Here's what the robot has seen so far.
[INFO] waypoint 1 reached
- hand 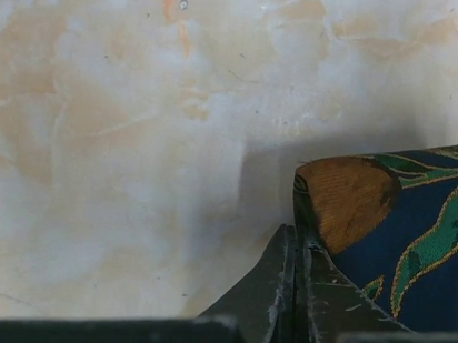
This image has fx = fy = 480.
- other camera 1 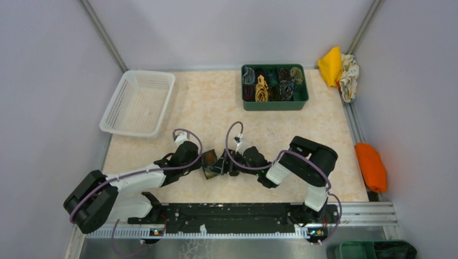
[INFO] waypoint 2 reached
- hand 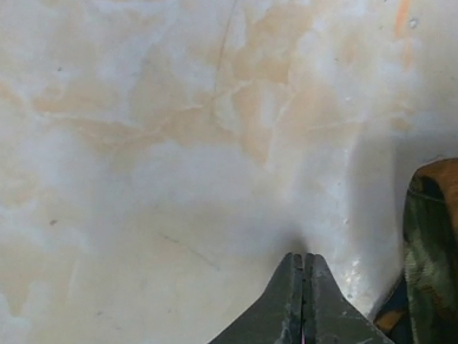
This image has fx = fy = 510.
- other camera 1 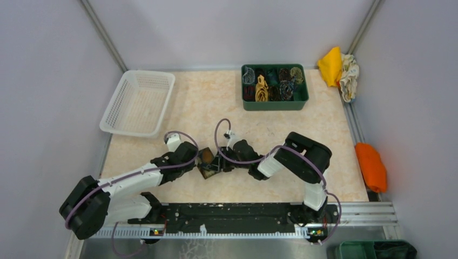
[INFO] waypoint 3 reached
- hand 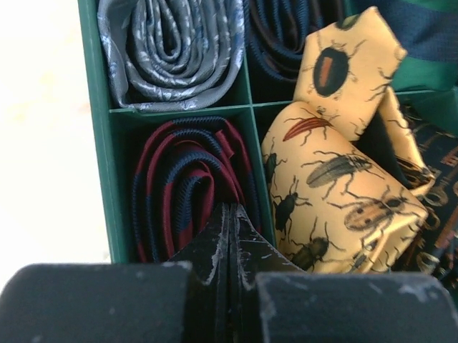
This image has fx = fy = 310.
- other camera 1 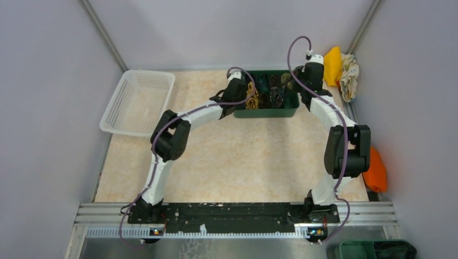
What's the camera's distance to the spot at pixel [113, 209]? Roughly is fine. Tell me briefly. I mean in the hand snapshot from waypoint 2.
0.14m, roughly.
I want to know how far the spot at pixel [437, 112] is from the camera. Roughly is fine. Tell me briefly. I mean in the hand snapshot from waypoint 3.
0.17m from the camera.
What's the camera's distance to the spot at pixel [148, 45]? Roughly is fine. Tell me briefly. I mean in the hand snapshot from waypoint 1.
Looks like 0.13m.
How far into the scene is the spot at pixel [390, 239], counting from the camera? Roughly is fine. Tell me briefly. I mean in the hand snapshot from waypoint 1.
Around 0.12m.
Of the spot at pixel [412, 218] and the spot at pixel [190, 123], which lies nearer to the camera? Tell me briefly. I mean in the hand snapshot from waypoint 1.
That's the spot at pixel [412, 218].
